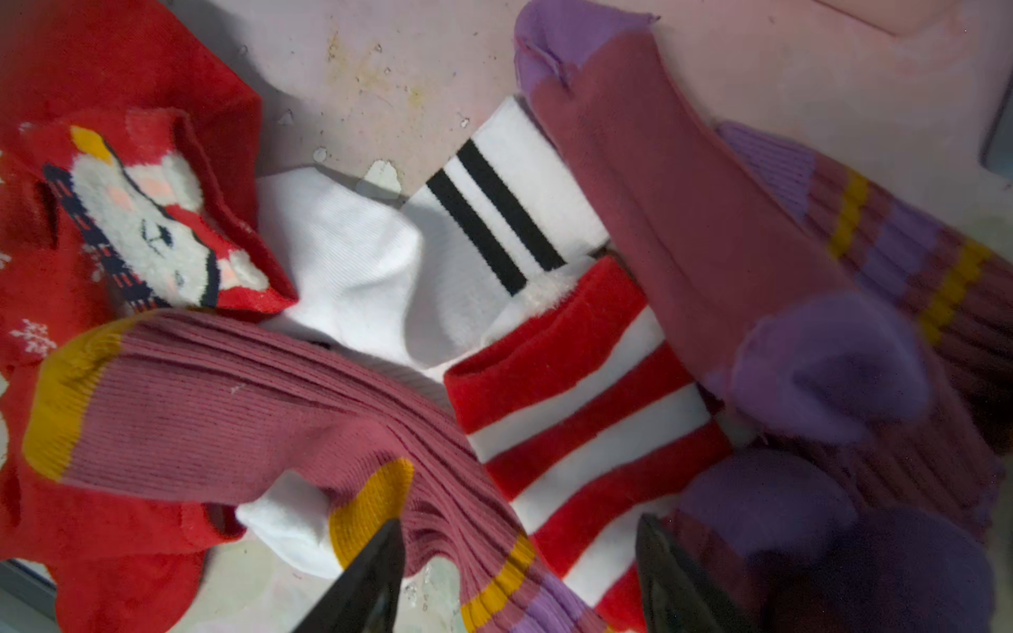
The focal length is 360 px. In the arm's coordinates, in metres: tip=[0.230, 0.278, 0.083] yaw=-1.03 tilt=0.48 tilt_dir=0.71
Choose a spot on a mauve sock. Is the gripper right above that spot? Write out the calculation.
Mauve sock: at (439, 470)
Going straight down, the gripper lands at: (519, 481)
Gap right in the image ≈ -0.034 m
Gap up in the image ≈ -0.005 m (as if seen from straight overhead; perspective puts the point's pixel above the landing spot)
Image right, in the arm's axes = (cos(yaw), sin(yaw)) = (cos(-1.03), sin(-1.03)) = (0.515, -0.857)
Image up, in the arm's axes = (-sin(yaw), cos(yaw)) = (0.857, 0.515)
Move = gap right * image right + gap up * image up = -0.034 * (0.515, -0.857) + (-0.005) * (0.857, 0.515) = (-0.022, 0.027) m
Goal = tip + move = (0.230, 0.278) + (-0.022, 0.027) = (0.208, 0.305) m
Length of the move = sqrt((-0.022)^2 + 0.027^2) = 0.035 m
Lined up (within 0.02 m)? 0.035 >= 0.02, so no
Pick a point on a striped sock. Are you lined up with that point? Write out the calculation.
Striped sock: at (581, 433)
Going straight down, the gripper lands at: (519, 481)
Gap right in the image ≈ 0.021 m
Gap up in the image ≈ 0.016 m
Image right, in the arm's axes = (cos(yaw), sin(yaw)) = (cos(-1.03), sin(-1.03)) = (0.515, -0.857)
Image up, in the arm's axes = (-sin(yaw), cos(yaw)) = (0.857, 0.515)
Move = gap right * image right + gap up * image up = 0.021 * (0.515, -0.857) + 0.016 * (0.857, 0.515) = (0.025, -0.010) m
Goal = tip + move = (0.230, 0.278) + (0.025, -0.010) = (0.255, 0.268) m
Length of the move = sqrt(0.025^2 + (-0.010)^2) = 0.027 m
Lined up (within 0.02 m)? 0.027 >= 0.02, so no
